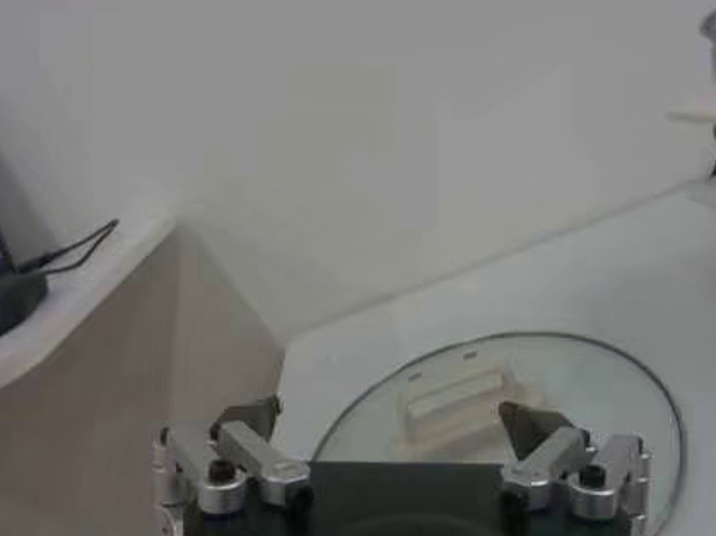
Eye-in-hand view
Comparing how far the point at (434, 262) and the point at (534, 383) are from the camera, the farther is the point at (434, 262).
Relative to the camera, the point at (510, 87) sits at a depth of 624 mm.
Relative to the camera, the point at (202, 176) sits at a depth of 663 mm.
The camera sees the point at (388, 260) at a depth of 695 mm.
